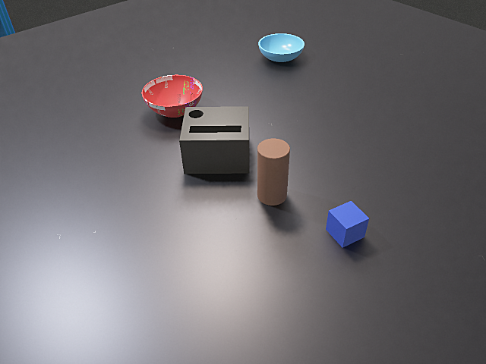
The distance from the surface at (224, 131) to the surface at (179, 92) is 0.194m.
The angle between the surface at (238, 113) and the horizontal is 0°.
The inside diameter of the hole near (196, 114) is 0.022m.
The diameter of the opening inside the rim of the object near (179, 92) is 0.100m.
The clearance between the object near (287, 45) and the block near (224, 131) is 0.241m.
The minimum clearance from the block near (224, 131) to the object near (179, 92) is 0.037m.
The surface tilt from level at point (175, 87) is 55°.
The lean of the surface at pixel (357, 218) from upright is 90°.
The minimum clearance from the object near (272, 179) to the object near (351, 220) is 0.072m.
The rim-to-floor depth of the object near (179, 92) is 0.041m.
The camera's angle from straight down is 47°.
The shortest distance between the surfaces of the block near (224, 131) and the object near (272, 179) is 0.036m.
